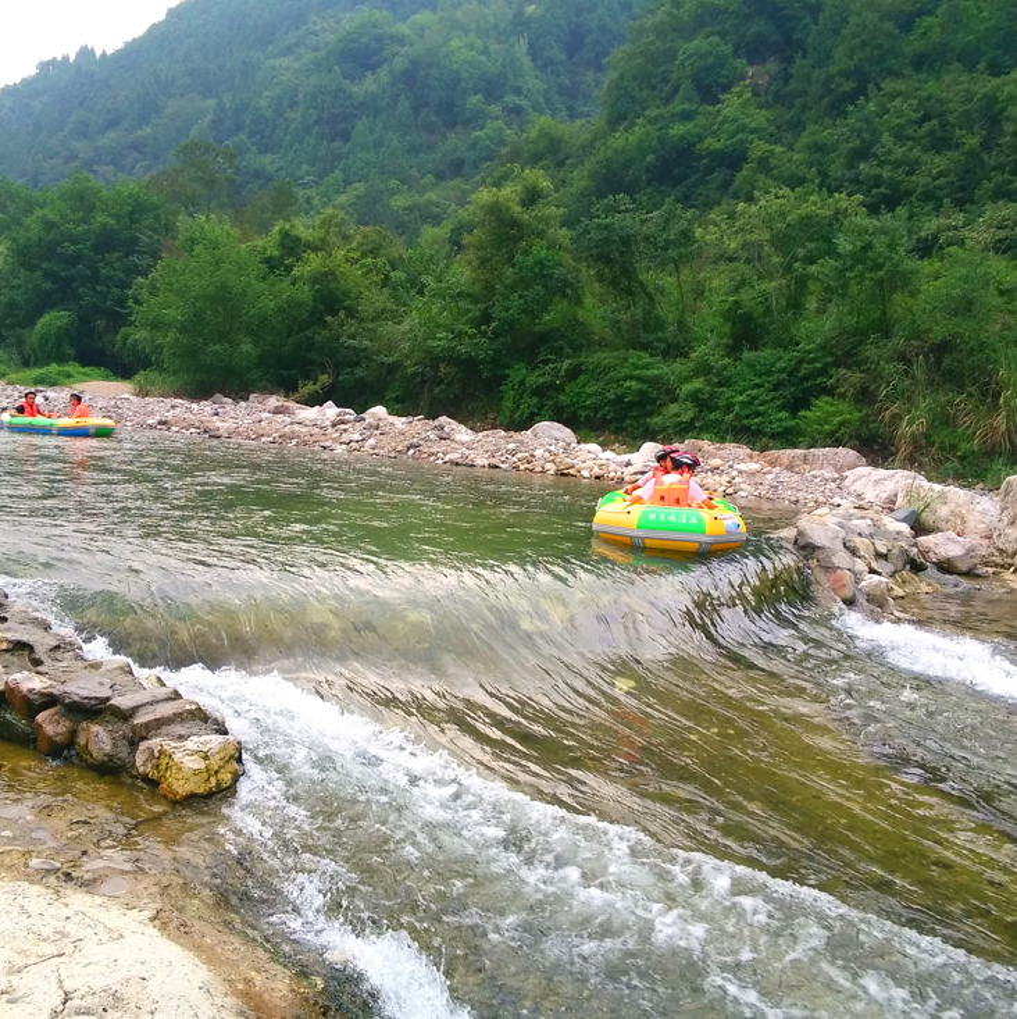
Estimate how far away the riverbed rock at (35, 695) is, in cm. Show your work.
Endpoints: (4, 690), (59, 690)
Real size ~ 32.8 cm
Size in the image = 59 - 4 = 55 px
Focal length ~ 890 px
Depth = focal length * real size / size in the image = 890 * 32.8 / 55 = 530.8 cm
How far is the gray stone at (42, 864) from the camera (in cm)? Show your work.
Endpoints: (27, 864), (61, 866)
Real size ~ 14.8 cm
Size in the image = sqrt((61 - 27)**2 + (866 - 864)**2) = 34 px
Depth = focal length * real size / size in the image = 890 * 14.8 / 34 = 387.4 cm
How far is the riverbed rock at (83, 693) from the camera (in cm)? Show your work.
Endpoints: (59, 693), (113, 693)
Real size ~ 32.1 cm
Size in the image = 113 - 59 = 54 px
Depth = focal length * real size / size in the image = 890 * 32.1 / 54 = 529.1 cm
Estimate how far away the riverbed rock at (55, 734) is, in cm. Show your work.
Endpoints: (55, 705), (55, 756)
Real size ~ 29.5 cm
Size in the image = 756 - 705 = 51 px
Depth = focal length * real size / size in the image = 890 * 29.5 / 51 = 514.8 cm
